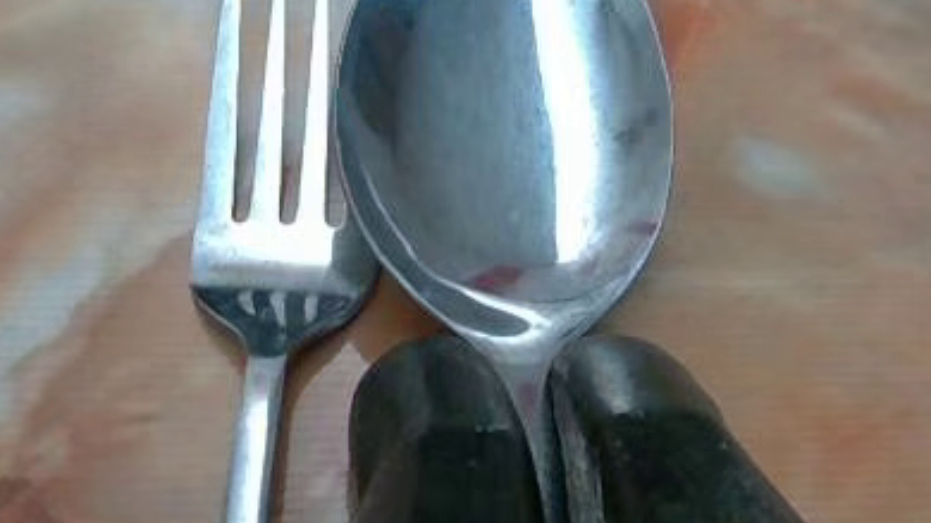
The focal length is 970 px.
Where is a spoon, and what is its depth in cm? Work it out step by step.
Pixel: (504, 89)
Endpoints: (347, 185), (645, 260)
Size in the image = √((645 − 347)² + (260 − 185)²) = 307 px
True size ≈ 3.9 cm
Depth = focal length × true size / size in the image = 970 × 3.9 / 307 = 12.3 cm
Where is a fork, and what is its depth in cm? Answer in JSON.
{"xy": [275, 280], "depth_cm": 11.2}
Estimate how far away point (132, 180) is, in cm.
13.0
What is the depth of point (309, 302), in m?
0.11
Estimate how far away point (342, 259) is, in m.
0.11
